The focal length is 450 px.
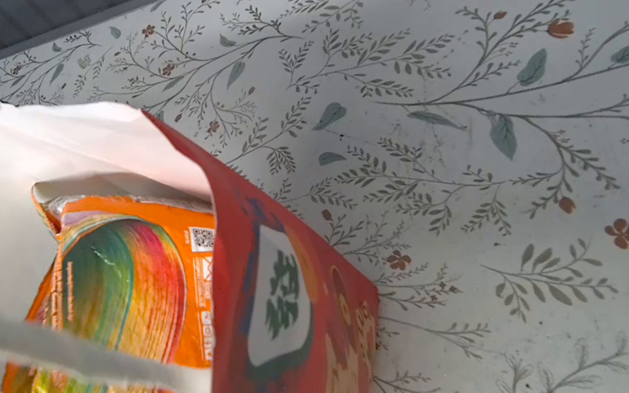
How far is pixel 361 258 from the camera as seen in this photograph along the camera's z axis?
0.36 metres

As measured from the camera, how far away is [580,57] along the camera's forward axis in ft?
1.24

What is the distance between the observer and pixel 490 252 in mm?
343

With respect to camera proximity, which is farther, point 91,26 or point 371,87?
point 91,26

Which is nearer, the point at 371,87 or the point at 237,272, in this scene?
the point at 237,272

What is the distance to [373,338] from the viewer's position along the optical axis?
31.2cm

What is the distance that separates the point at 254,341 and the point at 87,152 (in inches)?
3.68

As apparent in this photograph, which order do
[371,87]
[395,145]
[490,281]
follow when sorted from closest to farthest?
[490,281]
[395,145]
[371,87]

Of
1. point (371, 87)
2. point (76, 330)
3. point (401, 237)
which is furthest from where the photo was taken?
point (371, 87)

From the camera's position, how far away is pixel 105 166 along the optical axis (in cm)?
15.4

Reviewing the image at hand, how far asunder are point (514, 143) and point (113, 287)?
31.1 centimetres

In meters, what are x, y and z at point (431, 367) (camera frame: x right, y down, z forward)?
(0.071, 0.105, 0.324)

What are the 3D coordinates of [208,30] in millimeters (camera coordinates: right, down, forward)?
(-123, -177, 499)

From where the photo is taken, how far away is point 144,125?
0.408ft

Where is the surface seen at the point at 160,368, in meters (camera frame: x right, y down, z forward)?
(-0.050, 0.052, 0.138)

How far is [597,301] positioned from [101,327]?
0.968ft

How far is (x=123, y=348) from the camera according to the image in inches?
5.40

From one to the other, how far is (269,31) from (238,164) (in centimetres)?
14.5

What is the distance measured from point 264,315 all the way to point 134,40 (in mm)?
515

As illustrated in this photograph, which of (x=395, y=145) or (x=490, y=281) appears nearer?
(x=490, y=281)

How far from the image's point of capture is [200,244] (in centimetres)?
14.9

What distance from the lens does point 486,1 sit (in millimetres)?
417

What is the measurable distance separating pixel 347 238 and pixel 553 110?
0.16 meters
